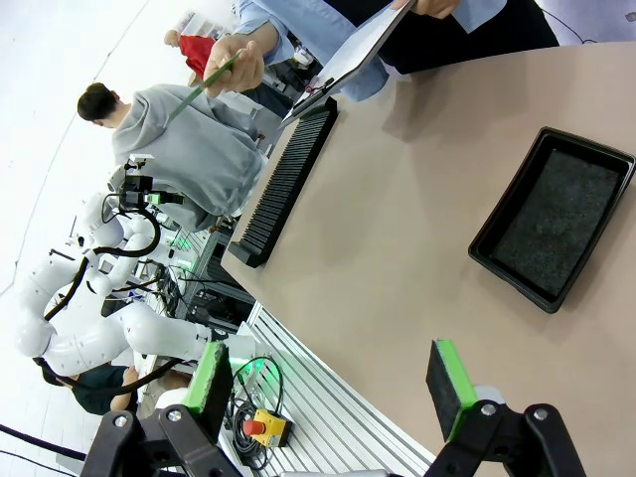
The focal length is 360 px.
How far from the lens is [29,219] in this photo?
3.650 meters

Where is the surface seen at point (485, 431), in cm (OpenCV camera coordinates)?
(4.7, 5.3, 8.5)

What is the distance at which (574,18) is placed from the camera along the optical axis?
1247mm

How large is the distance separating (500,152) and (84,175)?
4841 millimetres

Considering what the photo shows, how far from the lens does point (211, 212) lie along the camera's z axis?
65.66 inches

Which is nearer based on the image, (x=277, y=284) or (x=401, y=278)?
(x=401, y=278)

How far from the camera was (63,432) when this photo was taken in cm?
259.7

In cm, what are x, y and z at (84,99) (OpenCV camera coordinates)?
(-103.4, -64.4, 125.6)

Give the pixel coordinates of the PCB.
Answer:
(199, 89)

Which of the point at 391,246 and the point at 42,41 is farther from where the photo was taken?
the point at 42,41

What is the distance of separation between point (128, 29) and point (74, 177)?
2.082 m

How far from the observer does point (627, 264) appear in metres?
0.254

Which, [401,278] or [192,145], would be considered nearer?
[401,278]

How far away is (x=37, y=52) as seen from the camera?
309.9cm

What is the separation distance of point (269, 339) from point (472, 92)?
2.684 feet

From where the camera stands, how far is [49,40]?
3141mm

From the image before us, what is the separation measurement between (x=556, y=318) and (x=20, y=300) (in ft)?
3.615

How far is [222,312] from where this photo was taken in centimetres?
255.4
